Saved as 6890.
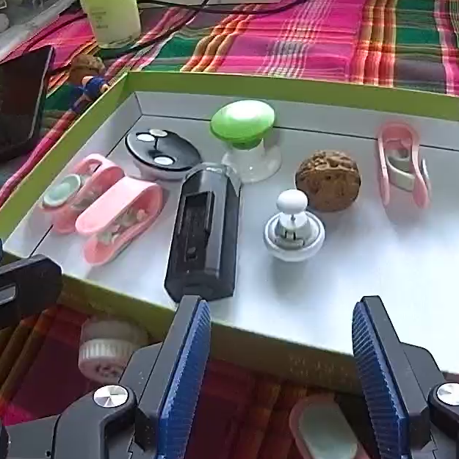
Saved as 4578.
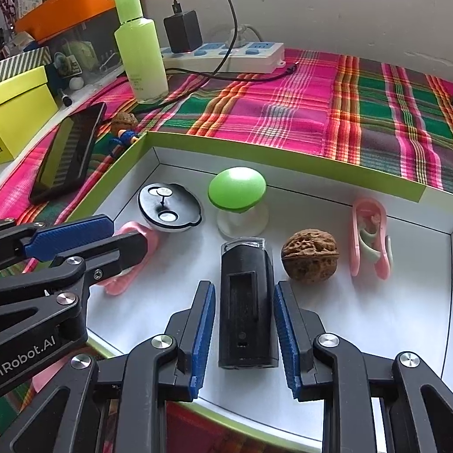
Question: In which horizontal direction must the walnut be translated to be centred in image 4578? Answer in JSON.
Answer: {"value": "left"}

